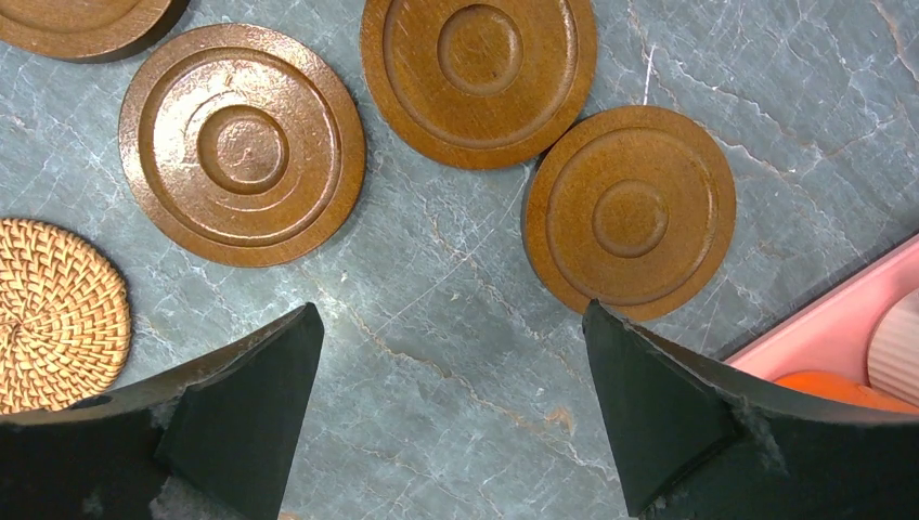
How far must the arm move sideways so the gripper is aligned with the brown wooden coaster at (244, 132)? left: 98 millimeters
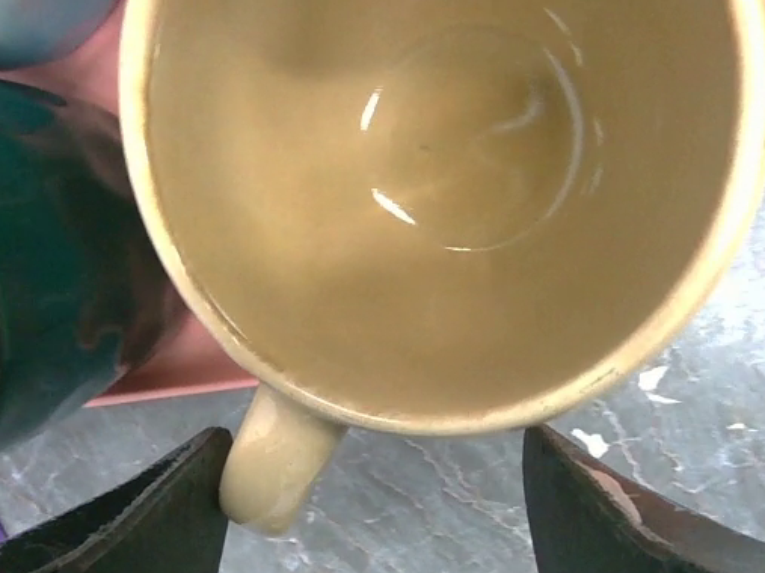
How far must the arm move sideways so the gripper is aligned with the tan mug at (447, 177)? right: 17 millimeters
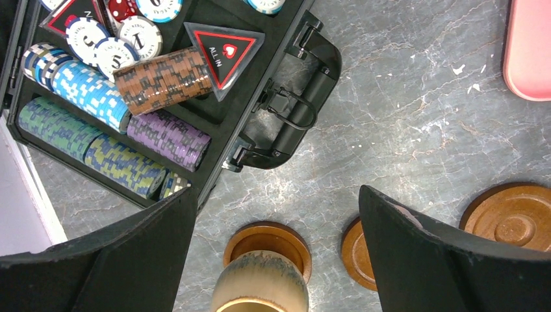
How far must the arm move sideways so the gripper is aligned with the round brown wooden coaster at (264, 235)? left: 16 millimeters
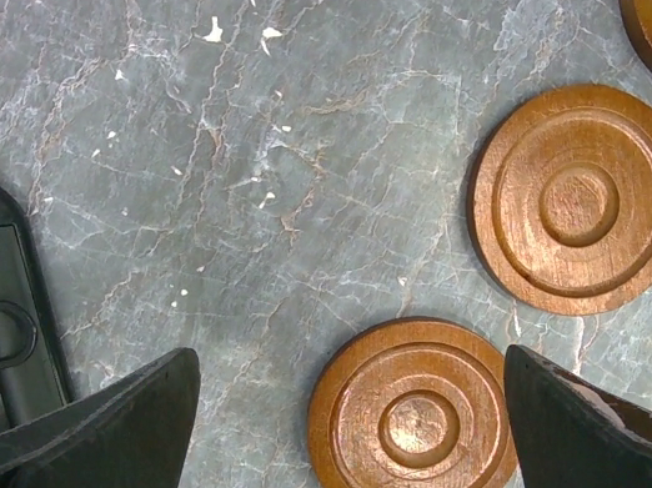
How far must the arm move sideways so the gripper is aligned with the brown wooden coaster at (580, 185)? right: 112 millimeters
